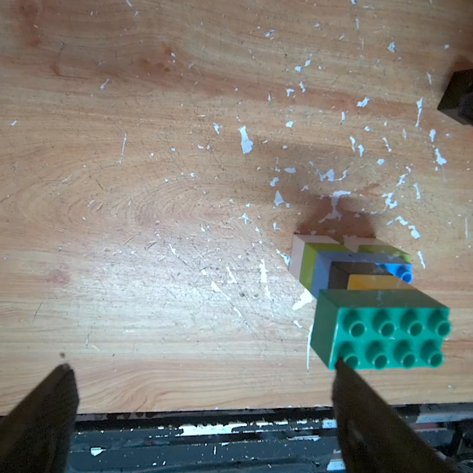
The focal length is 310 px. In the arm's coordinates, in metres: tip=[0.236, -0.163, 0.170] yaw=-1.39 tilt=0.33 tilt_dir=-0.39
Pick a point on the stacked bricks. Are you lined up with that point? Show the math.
Stacked bricks: pixel (381, 332)
Spot straight below the gripper: (163, 232)
Offset right in the picture ≈ 0.094 m
Offset up in the picture ≈ -0.017 m
Picture right, in the arm's axes = (cos(yaw), sin(yaw)) = (cos(-1.39), sin(-1.39)) = (0.180, -0.984)
Picture up, in the arm's axes = (-sin(yaw), cos(yaw)) = (0.984, 0.180)
Move = offset right × picture right + offset up × picture up = 0.094 × (0.180, -0.984) + (-0.017) × (0.984, 0.180) = (0.000, -0.096) m
New position = tip + move = (0.236, -0.163) + (0.000, -0.096) = (0.236, -0.259) m
Distance to move = √(0.000² + (-0.096)²) = 0.096 m
Lined up (within 0.02 m)? 0.096 ≥ 0.02, so no
